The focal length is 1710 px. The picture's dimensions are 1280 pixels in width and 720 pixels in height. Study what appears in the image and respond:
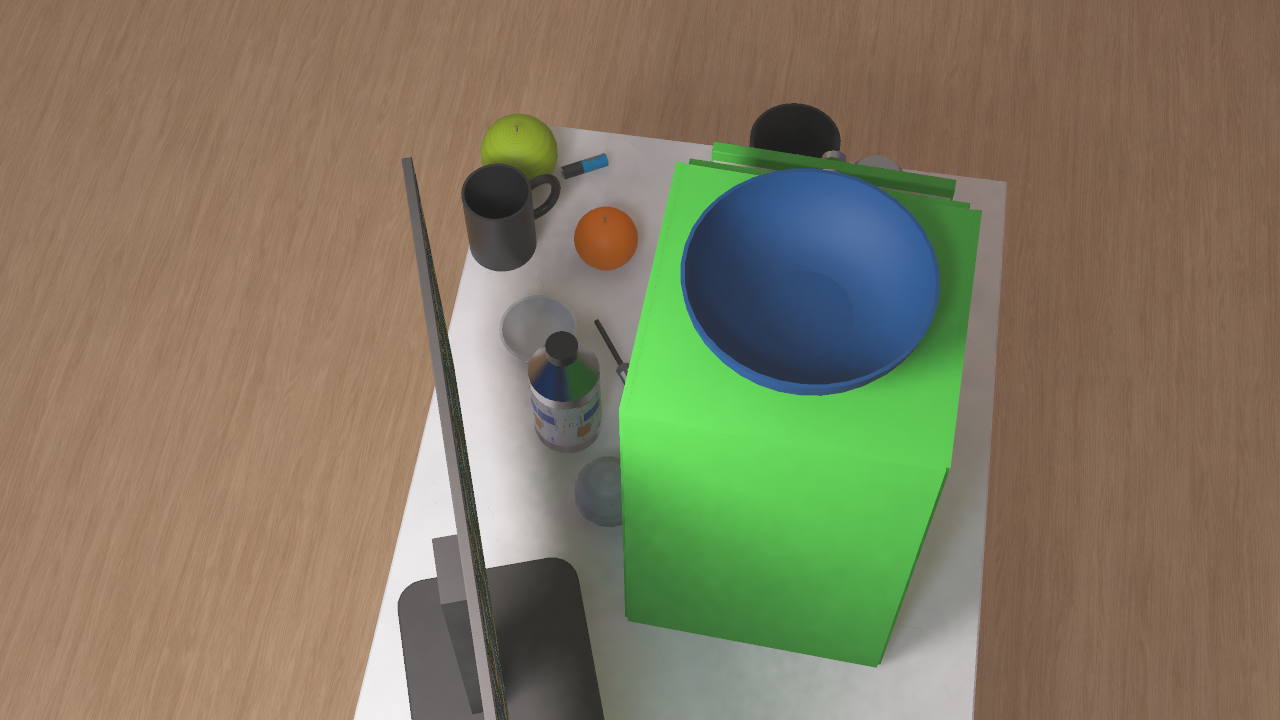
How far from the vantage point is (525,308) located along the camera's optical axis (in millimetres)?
1740

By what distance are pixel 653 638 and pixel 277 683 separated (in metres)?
0.850

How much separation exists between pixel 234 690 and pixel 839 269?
1.286 meters

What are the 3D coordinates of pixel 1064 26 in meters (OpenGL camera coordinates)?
(0.691, 0.543, -2.793)

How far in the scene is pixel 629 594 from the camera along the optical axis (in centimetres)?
153.0

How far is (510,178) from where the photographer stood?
68.63 inches

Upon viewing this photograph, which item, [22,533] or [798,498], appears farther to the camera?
[22,533]

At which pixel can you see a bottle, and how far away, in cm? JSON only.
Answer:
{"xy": [565, 393], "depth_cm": 157.7}

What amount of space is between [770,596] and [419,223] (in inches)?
18.16

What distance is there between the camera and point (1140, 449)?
2418 mm

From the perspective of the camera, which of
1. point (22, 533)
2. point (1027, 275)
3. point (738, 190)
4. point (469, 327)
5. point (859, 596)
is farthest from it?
point (1027, 275)

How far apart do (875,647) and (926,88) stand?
1.413m

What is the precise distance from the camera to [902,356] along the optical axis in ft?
3.886

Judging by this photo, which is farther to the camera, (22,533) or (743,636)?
(22,533)

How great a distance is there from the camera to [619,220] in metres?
1.737

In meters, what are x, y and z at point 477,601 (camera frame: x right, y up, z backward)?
(-0.105, -0.156, -1.107)

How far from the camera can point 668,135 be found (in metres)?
2.688

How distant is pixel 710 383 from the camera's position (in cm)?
124.0
